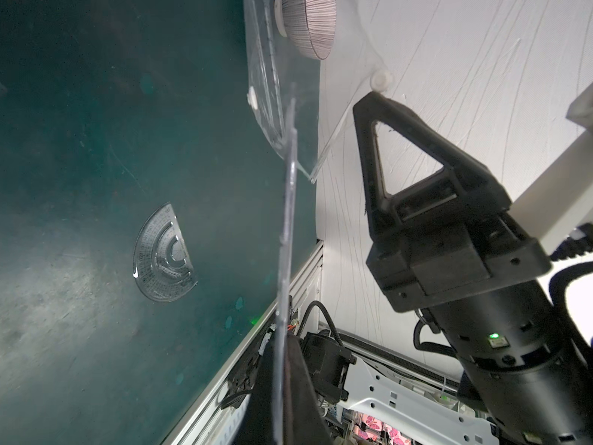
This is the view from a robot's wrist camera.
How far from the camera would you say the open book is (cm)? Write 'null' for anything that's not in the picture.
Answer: null
What depth does the camera see the surface at column 107, row 114 at (cm)?
Answer: 16.5 centimetres
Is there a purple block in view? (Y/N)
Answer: N
Find the distance between the surface at column 144, row 225 and the protractor at column 163, row 257. Report lengths in cm. Write 'null' for anything that's not in the picture.
Answer: 3.7 centimetres
